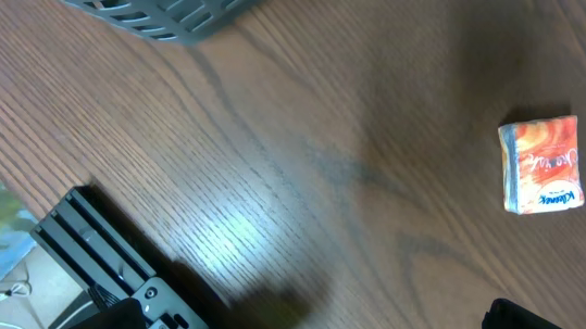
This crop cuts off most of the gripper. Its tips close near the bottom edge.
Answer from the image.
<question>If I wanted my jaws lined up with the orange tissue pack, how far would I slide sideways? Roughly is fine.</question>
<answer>Should be 175 millimetres right.</answer>
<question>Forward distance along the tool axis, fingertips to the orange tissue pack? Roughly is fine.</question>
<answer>190 millimetres along the approach axis.</answer>
